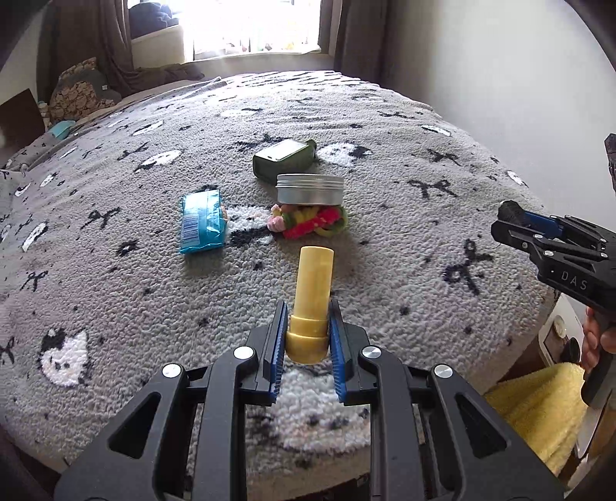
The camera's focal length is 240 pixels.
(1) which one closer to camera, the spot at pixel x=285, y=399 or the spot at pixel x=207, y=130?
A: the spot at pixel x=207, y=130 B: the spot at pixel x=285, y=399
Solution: B
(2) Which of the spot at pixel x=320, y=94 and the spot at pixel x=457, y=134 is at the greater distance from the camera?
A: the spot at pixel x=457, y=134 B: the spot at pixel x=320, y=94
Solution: B
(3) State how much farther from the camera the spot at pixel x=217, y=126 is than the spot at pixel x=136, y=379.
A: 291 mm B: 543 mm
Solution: A
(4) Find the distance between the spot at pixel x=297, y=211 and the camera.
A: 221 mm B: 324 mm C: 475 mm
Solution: A
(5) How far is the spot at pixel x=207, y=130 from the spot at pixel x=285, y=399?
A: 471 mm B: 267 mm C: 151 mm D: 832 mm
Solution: A
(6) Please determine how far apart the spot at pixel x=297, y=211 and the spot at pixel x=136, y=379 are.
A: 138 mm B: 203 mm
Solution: B
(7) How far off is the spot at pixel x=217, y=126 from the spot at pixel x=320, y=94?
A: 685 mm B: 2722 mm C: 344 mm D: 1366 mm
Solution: C
